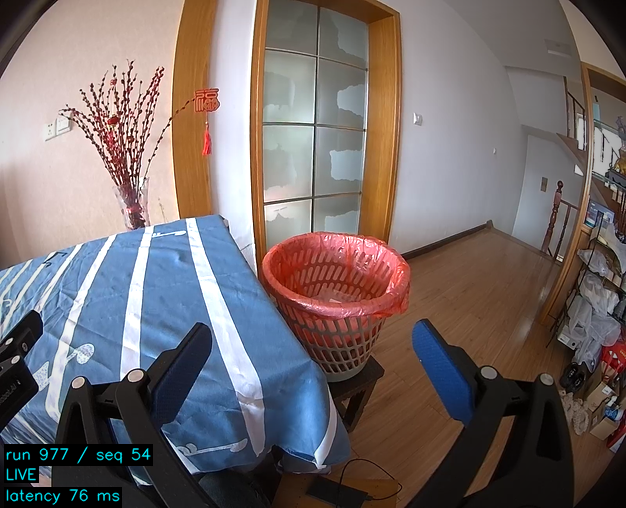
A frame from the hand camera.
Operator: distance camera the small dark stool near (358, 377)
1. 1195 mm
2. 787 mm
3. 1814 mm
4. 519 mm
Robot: 4.
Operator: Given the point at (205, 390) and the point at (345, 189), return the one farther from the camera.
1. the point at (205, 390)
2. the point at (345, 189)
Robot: 2.
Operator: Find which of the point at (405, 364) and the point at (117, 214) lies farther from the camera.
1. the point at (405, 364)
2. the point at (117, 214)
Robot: 1.
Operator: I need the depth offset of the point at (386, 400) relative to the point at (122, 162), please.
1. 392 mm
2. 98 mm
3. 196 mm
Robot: 1.
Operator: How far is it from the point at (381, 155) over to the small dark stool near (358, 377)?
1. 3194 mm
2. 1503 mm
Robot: 2.
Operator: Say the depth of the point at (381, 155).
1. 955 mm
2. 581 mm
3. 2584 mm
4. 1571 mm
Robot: 4.
